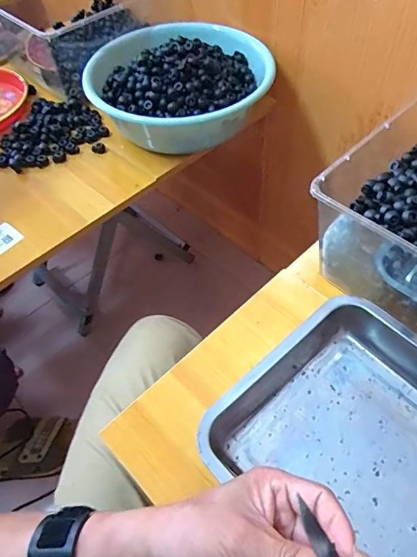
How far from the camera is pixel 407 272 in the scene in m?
0.445

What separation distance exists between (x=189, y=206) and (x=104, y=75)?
19.63 inches

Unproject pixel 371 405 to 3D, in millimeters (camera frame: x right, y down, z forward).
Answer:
(168, 131, 444)

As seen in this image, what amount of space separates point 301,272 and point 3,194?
496 mm

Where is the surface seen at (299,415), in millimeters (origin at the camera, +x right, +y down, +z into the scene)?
(93, 140, 442)

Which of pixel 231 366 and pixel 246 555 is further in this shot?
pixel 231 366

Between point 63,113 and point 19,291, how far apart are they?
51.7 centimetres

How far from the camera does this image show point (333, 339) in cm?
48.9

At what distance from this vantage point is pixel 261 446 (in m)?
0.425

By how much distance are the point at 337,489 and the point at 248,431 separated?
0.318 feet

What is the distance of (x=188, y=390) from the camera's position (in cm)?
48.0

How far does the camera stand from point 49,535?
301 mm

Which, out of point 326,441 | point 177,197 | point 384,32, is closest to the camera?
point 326,441

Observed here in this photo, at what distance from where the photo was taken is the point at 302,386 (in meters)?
0.459

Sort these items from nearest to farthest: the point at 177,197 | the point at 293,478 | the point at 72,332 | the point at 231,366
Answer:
the point at 293,478 < the point at 231,366 < the point at 72,332 < the point at 177,197

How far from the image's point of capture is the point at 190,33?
2.460ft

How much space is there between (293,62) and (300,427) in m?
0.583

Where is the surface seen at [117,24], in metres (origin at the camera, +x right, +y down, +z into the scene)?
(-0.195, -0.542, 0.917)

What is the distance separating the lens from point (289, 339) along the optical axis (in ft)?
1.460

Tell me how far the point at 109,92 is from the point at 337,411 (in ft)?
1.912

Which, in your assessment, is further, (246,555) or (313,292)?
(313,292)

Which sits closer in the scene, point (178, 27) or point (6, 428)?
point (178, 27)

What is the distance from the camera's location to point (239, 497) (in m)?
0.282
